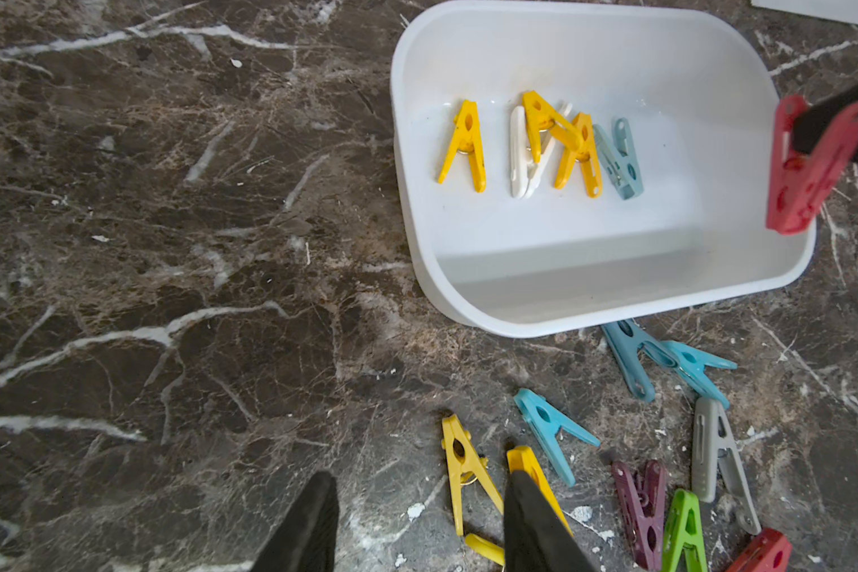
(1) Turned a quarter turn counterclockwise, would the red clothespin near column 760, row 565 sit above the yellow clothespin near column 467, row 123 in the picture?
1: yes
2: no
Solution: 1
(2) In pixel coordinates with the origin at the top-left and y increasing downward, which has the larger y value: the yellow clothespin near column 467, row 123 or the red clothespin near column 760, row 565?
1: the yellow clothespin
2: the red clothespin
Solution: 2
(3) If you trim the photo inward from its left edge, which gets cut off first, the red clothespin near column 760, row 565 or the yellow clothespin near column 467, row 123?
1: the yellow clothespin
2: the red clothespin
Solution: 1
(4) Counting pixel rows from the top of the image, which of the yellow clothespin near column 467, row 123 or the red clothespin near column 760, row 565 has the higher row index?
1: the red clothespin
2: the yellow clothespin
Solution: 1
